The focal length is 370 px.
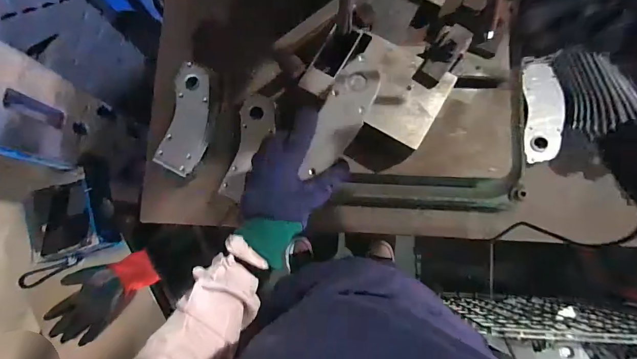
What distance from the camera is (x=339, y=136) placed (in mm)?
453

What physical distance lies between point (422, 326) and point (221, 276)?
0.678ft

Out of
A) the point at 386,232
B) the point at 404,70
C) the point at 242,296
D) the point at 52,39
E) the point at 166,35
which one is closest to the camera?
the point at 242,296

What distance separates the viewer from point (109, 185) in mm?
713

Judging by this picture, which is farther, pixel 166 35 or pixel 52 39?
pixel 52 39

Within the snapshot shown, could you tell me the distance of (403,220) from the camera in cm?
58.7

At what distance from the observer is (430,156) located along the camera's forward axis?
56.0 centimetres

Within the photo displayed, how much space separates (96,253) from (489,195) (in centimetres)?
72.6

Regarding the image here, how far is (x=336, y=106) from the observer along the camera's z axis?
1.503 ft

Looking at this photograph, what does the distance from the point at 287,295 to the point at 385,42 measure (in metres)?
0.359

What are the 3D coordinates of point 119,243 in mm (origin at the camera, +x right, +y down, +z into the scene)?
(-399, 129, 729)

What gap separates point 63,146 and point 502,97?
74.7cm

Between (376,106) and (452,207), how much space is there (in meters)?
0.203

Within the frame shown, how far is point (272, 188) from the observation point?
0.445 m

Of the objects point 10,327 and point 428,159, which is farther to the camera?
point 10,327

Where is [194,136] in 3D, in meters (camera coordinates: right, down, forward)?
(-0.202, -0.070, 0.594)

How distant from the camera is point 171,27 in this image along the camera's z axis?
0.660 meters

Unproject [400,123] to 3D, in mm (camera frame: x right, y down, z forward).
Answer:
(109, -75, 500)

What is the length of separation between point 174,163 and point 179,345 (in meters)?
0.306

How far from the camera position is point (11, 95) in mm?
529

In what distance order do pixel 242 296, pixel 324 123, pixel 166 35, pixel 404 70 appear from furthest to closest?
pixel 166 35, pixel 404 70, pixel 324 123, pixel 242 296

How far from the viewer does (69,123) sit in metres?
0.645

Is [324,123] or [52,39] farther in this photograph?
[52,39]
